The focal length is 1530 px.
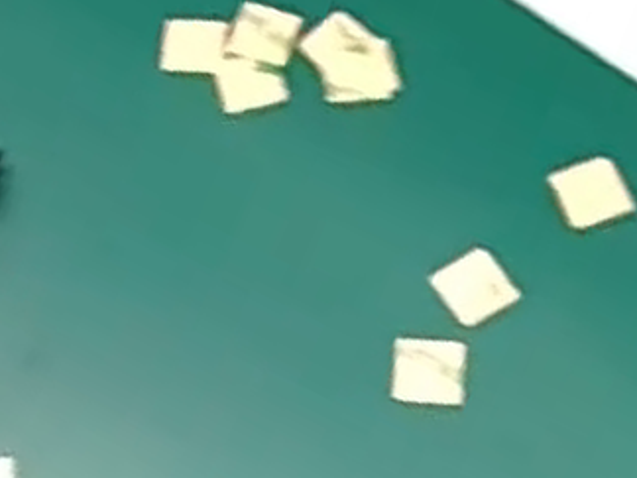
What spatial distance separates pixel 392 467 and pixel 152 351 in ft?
0.206

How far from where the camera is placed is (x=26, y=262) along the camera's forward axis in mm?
373

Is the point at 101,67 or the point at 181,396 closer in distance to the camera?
the point at 181,396

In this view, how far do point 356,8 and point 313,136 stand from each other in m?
0.039

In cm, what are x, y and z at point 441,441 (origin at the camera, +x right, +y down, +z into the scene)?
(2.9, 4.7, 35.9)

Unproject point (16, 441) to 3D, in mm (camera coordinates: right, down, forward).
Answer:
(-71, 47, 355)

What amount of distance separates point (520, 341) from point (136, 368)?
9.2 cm

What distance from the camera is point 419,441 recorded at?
0.359m

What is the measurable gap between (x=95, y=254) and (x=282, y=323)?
0.049 metres

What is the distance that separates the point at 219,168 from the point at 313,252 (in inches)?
1.31

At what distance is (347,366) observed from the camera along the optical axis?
365mm

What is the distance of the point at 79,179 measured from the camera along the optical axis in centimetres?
38.3

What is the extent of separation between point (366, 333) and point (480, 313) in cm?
2.8

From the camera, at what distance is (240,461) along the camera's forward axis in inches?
13.93

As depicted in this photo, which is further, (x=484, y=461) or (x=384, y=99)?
(x=384, y=99)

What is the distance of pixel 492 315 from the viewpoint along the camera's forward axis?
14.68 inches

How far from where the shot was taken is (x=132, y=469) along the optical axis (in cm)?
35.2

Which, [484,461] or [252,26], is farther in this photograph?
[252,26]

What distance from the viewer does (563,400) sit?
364 mm

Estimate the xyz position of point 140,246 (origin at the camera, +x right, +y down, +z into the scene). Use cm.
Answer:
(-4.4, 0.2, 37.4)

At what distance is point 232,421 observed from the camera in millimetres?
357
